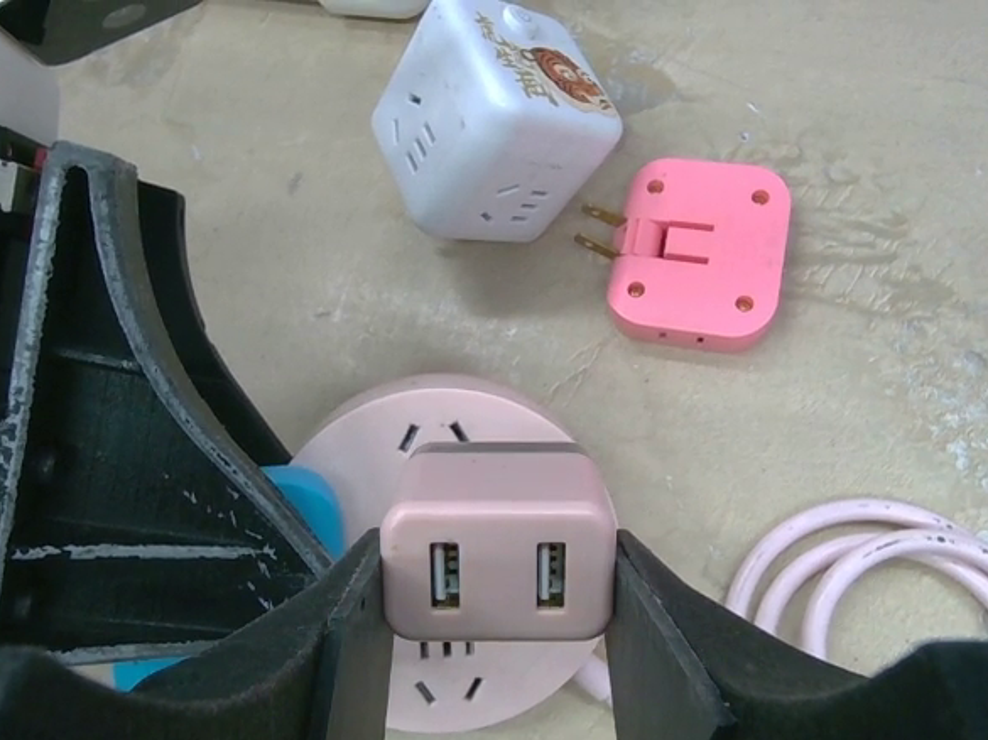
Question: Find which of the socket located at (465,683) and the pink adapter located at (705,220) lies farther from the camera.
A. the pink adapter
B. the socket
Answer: A

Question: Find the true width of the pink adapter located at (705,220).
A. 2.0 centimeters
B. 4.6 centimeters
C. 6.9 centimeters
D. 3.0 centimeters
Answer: C

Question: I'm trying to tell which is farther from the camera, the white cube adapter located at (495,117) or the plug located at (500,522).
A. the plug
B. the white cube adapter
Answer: B

